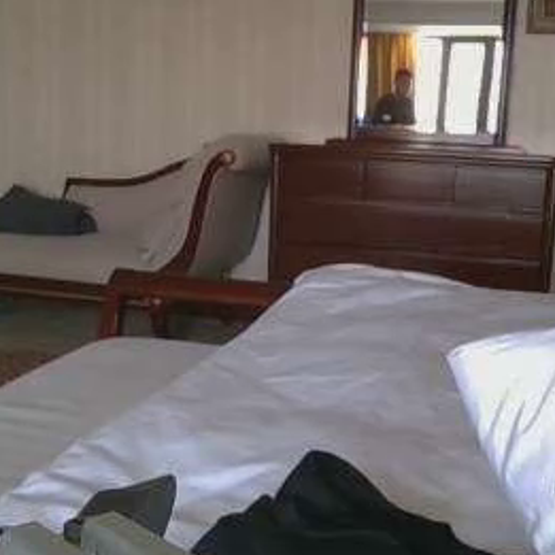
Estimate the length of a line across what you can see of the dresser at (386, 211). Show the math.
Real span ≈ 108.9 cm
Opposite edges: (272, 207), (553, 218)
Span in the image = √((553 - 272)² + (218 - 207)²) = 281 px
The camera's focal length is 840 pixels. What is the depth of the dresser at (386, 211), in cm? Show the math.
Depth = focal length × real span / span in the image = 840 × 108.9 / 281 = 325.5 cm
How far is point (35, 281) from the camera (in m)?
3.418
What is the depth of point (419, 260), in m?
3.279
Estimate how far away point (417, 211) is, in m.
3.239
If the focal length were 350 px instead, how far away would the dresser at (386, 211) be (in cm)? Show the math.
Depth = focal length × real span / span in the image = 350 × 108.9 / 281 = 135.6 cm
